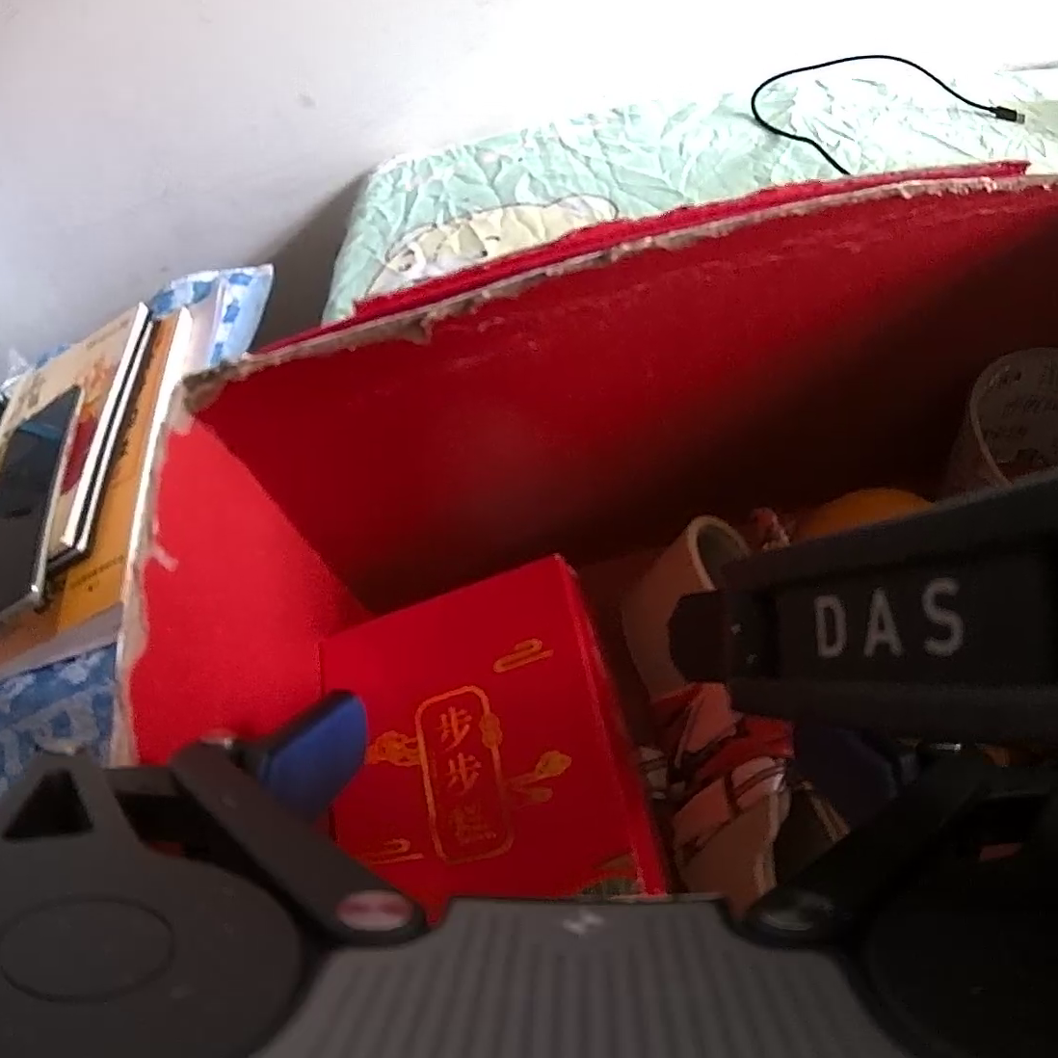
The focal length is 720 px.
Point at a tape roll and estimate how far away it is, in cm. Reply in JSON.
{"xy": [692, 562], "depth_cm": 19.6}
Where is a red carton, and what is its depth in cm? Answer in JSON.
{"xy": [499, 771], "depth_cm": 17.4}
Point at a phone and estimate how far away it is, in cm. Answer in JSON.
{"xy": [7, 584], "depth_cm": 27.9}
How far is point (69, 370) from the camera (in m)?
0.398
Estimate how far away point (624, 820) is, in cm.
15.9
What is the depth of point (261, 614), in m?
0.172
